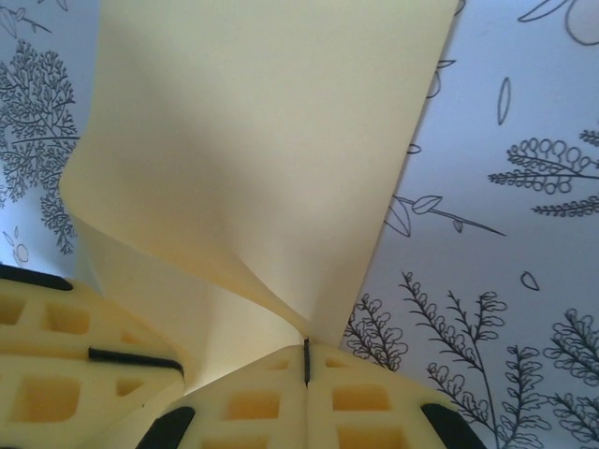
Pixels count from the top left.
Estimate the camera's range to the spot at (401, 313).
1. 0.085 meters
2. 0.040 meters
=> 1
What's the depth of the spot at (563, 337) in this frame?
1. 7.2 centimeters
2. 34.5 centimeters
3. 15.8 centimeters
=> 1
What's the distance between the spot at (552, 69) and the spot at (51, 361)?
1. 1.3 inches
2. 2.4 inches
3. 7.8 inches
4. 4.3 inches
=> 4
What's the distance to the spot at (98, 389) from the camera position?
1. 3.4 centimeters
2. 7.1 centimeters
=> 2
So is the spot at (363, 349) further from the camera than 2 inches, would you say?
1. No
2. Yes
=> 2
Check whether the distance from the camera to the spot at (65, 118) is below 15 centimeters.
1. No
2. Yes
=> 2
